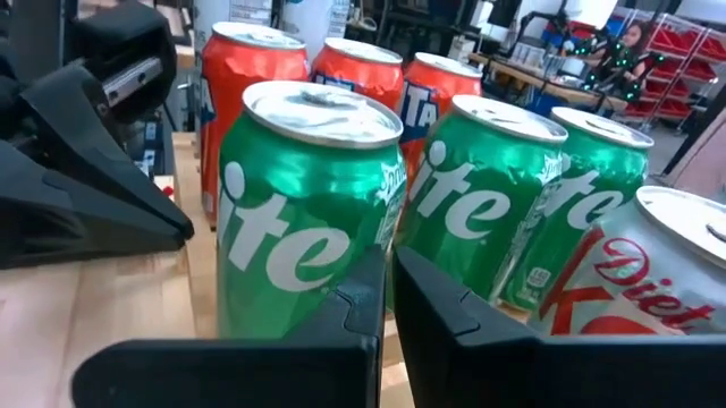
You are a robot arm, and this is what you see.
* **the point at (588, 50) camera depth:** 124.7 inches
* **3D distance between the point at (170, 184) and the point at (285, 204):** 20.7 inches
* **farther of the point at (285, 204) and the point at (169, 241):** the point at (169, 241)
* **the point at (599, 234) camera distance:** 4.6 inches
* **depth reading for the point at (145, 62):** 7.7 inches
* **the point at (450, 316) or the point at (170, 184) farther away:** the point at (170, 184)
